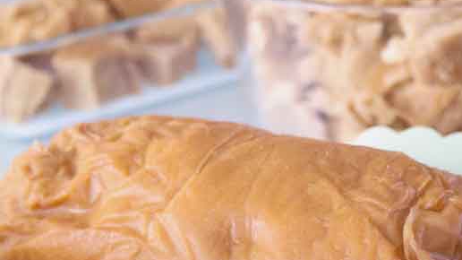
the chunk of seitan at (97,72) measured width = 1.2 in.
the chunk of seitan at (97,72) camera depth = 23.2 in.
